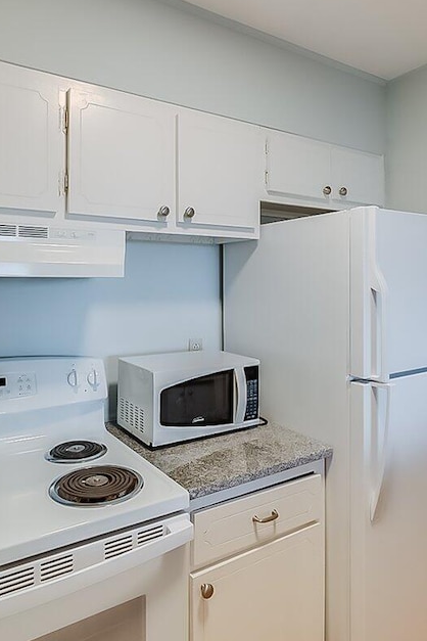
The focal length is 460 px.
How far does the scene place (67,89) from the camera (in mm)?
1417

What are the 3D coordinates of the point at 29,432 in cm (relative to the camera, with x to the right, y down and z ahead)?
(-63, 38, 157)

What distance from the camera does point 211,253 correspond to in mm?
2160

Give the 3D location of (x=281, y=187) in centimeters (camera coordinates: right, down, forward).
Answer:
(29, -58, 199)

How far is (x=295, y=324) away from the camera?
1787 millimetres

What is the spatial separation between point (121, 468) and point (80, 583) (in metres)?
0.35

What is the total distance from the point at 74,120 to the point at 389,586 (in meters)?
1.88

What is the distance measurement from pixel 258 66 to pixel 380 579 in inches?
80.1

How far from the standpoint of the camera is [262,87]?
2.00 metres

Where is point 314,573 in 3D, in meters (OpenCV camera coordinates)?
(0.34, 0.85, 1.69)

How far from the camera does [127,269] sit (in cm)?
190

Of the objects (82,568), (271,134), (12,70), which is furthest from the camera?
(271,134)

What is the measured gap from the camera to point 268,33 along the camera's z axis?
77.1 inches

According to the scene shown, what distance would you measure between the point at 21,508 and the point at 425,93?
8.24 feet

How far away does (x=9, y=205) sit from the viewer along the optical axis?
134cm

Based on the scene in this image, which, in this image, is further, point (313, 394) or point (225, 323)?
point (225, 323)

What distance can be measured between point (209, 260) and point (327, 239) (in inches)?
26.2

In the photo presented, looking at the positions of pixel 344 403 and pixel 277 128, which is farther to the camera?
pixel 277 128

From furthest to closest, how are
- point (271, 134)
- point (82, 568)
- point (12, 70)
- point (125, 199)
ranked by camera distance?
point (271, 134) > point (125, 199) > point (12, 70) > point (82, 568)

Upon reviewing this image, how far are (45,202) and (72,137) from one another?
0.77 feet

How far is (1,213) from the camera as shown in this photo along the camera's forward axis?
134cm

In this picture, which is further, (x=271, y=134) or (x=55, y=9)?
(x=271, y=134)

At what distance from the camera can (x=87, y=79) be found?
61.0 inches
